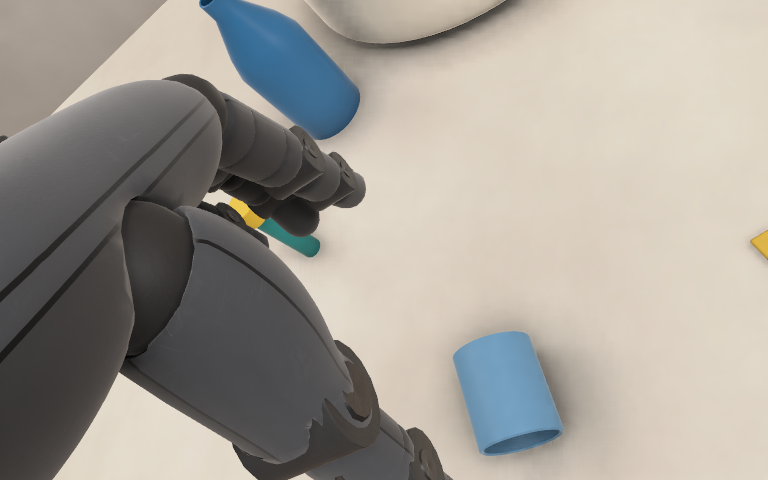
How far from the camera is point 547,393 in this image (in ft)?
0.99

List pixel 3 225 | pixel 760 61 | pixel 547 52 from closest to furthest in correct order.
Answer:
pixel 3 225
pixel 760 61
pixel 547 52

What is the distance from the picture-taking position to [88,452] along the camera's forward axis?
53.4 centimetres

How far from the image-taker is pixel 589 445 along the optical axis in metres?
0.31

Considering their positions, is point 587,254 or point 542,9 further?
point 542,9

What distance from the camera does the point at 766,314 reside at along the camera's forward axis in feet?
0.94

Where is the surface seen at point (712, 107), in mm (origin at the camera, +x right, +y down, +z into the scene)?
(205, -83, 344)

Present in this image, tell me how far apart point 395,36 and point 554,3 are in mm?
139

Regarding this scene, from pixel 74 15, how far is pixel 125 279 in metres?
2.63

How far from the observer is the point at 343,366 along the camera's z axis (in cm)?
10.9

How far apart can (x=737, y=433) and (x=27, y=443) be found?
31.3cm

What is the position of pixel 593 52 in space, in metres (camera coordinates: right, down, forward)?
(0.154, -0.138, 0.406)

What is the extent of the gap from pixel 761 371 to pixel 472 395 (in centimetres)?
14.6

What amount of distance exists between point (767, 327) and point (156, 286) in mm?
311

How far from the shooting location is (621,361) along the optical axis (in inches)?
12.41

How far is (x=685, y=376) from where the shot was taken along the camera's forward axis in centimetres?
29.6

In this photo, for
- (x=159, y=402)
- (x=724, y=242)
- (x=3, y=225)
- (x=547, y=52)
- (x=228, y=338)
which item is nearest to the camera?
(x=3, y=225)

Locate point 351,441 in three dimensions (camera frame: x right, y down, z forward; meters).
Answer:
(-0.006, 0.037, 0.103)

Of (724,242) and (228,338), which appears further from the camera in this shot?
(724,242)

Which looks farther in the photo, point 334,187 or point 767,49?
point 767,49

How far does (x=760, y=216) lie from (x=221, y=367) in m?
0.32

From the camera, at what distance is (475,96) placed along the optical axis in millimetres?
450

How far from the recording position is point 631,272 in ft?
1.09
